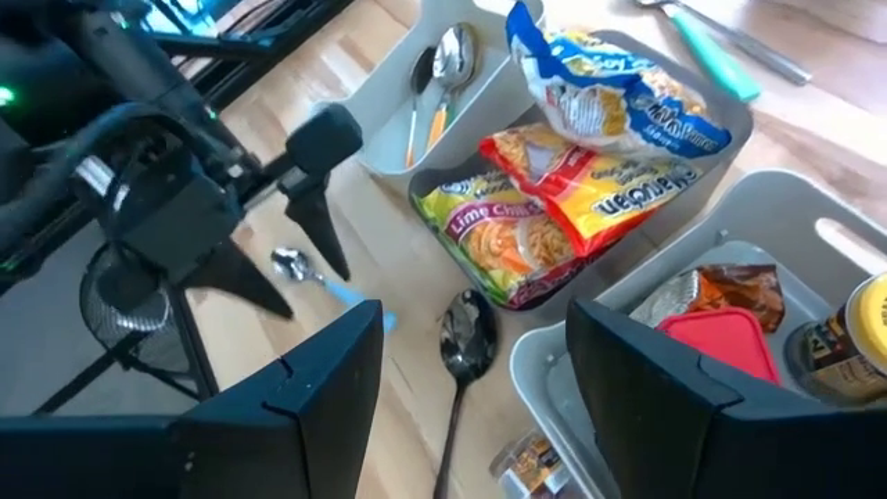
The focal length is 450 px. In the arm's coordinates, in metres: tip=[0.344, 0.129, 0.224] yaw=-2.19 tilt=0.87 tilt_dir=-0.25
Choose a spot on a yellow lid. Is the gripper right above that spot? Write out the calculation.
Yellow lid: pixel (866, 311)
Going straight down, the gripper lands at: (590, 404)
Offset right in the image ~ 0.124 m
Offset up in the image ~ 0.024 m
Image right, in the arm's axes = (cos(yaw), sin(yaw)) = (cos(-2.19), sin(-2.19)) = (-0.580, -0.814)
Image up, in the arm's axes = (-sin(yaw), cos(yaw)) = (0.814, -0.580)
Move = offset right * image right + offset up * image up = 0.124 * (-0.580, -0.814) + 0.024 * (0.814, -0.580) = (-0.052, -0.115) m
Goal = tip + move = (0.344, 0.129) + (-0.052, -0.115) = (0.292, 0.014) m
Length of the move = sqrt((-0.052)**2 + (-0.115)**2) = 0.126 m
Lined up (within 0.02 m)? 0.126 >= 0.02, so no
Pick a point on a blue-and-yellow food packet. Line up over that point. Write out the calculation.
Blue-and-yellow food packet: pixel (620, 110)
Going straight down, the gripper lands at: (590, 404)
Offset right in the image ~ 0.048 m
Offset up in the image ~ 0.141 m
Image right, in the arm's axes = (cos(yaw), sin(yaw)) = (cos(-2.19), sin(-2.19)) = (-0.580, -0.814)
Image up, in the arm's axes = (-sin(yaw), cos(yaw)) = (0.814, -0.580)
Move = offset right * image right + offset up * image up = 0.048 * (-0.580, -0.814) + 0.141 * (0.814, -0.580) = (0.087, -0.121) m
Goal = tip + move = (0.344, 0.129) + (0.087, -0.121) = (0.431, 0.008) m
Length of the move = sqrt(0.087**2 + (-0.121)**2) = 0.149 m
Lined up already (within 0.02 m)? 0.149 >= 0.02, so no
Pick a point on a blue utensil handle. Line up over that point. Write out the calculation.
Blue utensil handle: pixel (722, 67)
Going straight down, the gripper lands at: (590, 404)
Offset right in the image ~ 0.137 m
Offset up in the image ~ 0.250 m
Image right, in the arm's axes = (cos(yaw), sin(yaw)) = (cos(-2.19), sin(-2.19)) = (-0.580, -0.814)
Image up, in the arm's axes = (-sin(yaw), cos(yaw)) = (0.814, -0.580)
Move = offset right * image right + offset up * image up = 0.137 * (-0.580, -0.814) + 0.250 * (0.814, -0.580) = (0.124, -0.257) m
Goal = tip + move = (0.344, 0.129) + (0.124, -0.257) = (0.468, -0.128) m
Length of the move = sqrt(0.124**2 + (-0.257)**2) = 0.285 m
Lined up already (within 0.02 m)? 0.285 >= 0.02, so no
